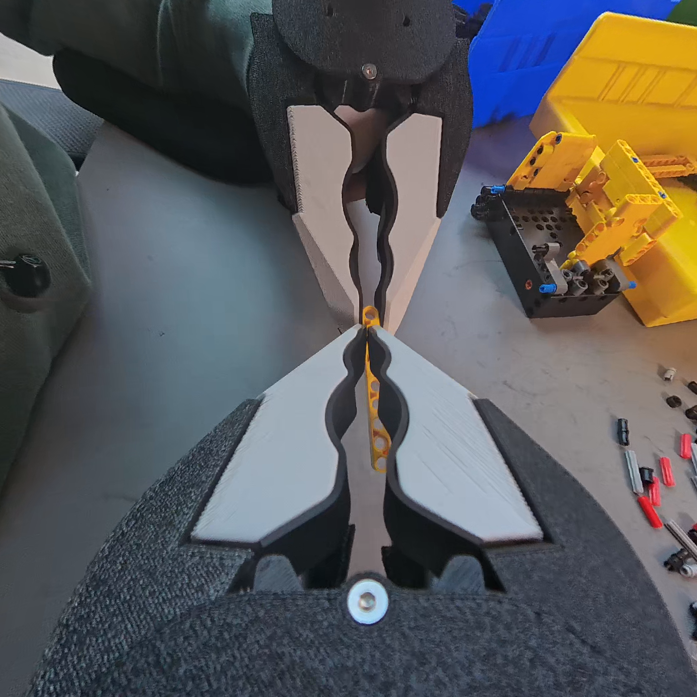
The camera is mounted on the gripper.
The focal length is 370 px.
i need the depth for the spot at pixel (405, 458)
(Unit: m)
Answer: It's 0.077 metres away.
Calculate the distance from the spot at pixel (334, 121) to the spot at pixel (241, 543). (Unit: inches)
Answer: I'd say 6.1 inches.
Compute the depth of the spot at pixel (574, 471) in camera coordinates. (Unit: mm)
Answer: I'd estimate 192 millimetres.
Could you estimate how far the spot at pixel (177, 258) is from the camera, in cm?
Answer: The depth is 22.3 centimetres.
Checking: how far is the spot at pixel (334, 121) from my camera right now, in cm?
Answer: I'd estimate 15.3 centimetres.
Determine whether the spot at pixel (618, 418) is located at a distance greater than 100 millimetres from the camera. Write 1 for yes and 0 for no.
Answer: 1
